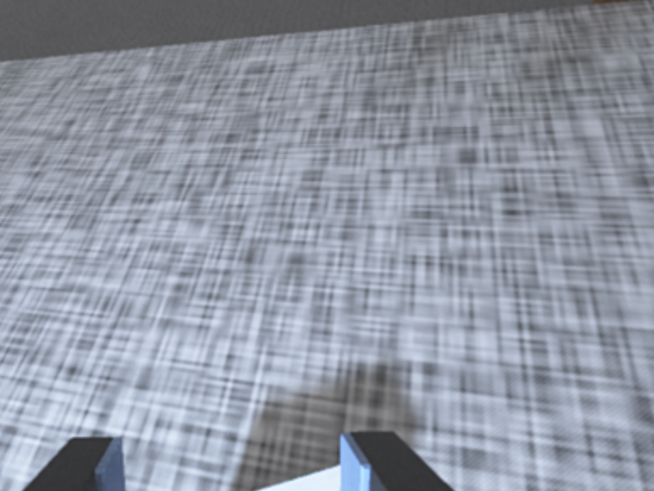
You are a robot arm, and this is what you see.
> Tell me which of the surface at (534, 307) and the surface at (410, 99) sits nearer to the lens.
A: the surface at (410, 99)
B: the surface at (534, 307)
B
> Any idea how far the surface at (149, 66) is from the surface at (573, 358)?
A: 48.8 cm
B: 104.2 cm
A
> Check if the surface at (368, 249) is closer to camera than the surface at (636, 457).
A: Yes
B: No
B
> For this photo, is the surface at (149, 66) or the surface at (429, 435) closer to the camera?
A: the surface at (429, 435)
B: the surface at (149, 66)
A
